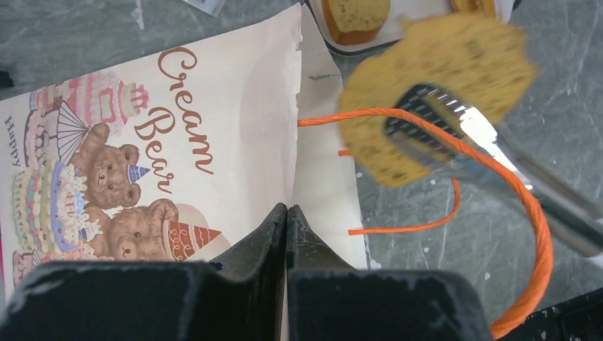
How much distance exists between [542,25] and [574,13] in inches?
2.82

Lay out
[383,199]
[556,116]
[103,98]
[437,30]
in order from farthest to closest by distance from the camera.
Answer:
1. [556,116]
2. [383,199]
3. [103,98]
4. [437,30]

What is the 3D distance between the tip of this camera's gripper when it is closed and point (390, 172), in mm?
85

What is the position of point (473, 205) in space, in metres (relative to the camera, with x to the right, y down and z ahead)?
(0.252, 0.049, 0.445)

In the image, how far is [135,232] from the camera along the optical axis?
32.2 cm

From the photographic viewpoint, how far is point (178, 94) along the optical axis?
1.146ft

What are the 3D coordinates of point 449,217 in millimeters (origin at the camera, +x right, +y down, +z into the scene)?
(210, 64, 431)

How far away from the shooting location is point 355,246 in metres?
0.40

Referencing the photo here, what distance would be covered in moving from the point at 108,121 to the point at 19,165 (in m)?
0.10

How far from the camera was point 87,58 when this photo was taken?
13.86 inches

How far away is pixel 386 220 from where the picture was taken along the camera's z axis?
0.41 metres

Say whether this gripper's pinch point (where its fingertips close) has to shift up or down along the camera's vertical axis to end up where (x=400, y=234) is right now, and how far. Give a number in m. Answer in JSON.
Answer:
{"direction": "down", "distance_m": 0.067}

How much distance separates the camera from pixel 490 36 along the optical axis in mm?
152

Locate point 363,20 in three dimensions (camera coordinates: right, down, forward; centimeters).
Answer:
(8.1, -19.9, 39.9)

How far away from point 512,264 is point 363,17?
416 mm

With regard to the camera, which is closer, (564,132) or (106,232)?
(106,232)

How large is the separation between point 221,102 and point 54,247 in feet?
0.76

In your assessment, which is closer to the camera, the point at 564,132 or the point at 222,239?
the point at 222,239

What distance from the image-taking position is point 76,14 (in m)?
0.35

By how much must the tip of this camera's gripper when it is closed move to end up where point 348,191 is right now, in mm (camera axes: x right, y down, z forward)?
(68, 7, 254)

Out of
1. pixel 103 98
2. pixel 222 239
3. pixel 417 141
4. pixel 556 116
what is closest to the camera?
pixel 417 141

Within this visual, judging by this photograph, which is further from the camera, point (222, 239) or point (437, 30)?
point (222, 239)

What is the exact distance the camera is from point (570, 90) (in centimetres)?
50.1

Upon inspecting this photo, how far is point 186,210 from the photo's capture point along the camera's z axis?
1.048ft

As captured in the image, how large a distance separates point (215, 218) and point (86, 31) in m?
0.27

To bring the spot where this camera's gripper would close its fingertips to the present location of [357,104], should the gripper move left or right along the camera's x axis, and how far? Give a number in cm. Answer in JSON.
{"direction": "right", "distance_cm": 4.1}

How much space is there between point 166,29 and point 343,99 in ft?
0.95
